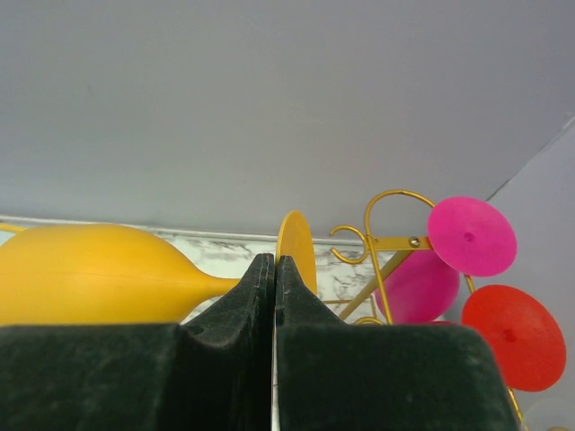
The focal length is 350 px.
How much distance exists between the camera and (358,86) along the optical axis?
1.213ft

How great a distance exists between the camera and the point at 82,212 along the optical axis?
59.5 cm

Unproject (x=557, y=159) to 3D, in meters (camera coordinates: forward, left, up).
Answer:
(0.435, -0.335, 0.074)

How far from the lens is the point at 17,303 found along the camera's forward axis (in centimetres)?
18.0

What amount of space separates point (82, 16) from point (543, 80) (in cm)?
45.2

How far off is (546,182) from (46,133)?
64.0 cm

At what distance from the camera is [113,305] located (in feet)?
0.574

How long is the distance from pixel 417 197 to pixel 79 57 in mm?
352

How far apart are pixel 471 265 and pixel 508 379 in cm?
8.4

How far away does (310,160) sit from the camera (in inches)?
18.73

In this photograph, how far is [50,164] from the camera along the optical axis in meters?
0.487

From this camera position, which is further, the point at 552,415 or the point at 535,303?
the point at 552,415

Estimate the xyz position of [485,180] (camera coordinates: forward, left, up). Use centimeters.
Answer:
(51.7, -28.9, 5.5)

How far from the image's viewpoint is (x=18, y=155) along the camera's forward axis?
47.1 centimetres

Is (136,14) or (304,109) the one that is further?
(304,109)

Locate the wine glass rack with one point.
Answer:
(395,243)

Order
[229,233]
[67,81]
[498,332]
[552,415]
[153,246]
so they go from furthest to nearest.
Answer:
[229,233] → [552,415] → [67,81] → [498,332] → [153,246]

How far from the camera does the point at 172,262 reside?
0.188m
